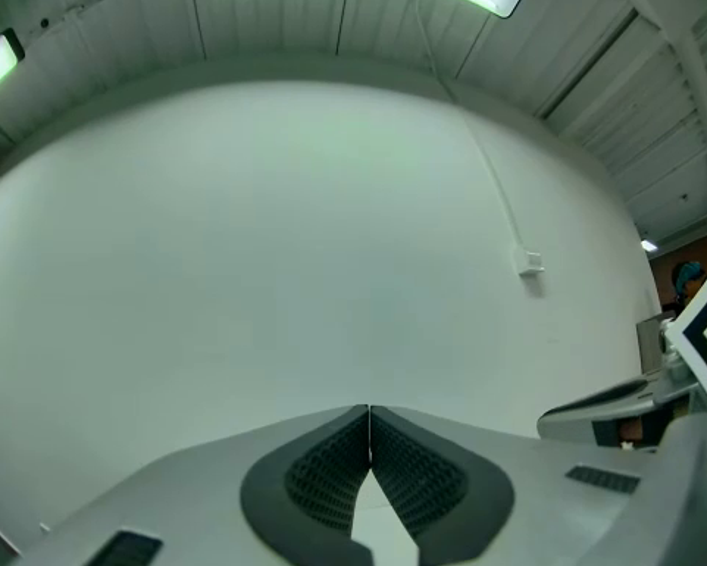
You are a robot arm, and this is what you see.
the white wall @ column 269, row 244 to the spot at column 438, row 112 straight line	95.3 cm
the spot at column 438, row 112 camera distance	83.5 cm
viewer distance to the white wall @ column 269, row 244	51.1 cm
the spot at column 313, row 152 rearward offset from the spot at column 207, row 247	14.1 cm
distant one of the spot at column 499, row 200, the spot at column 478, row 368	the spot at column 499, row 200
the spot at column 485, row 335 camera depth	51.9 cm
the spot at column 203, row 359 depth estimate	40.7 cm
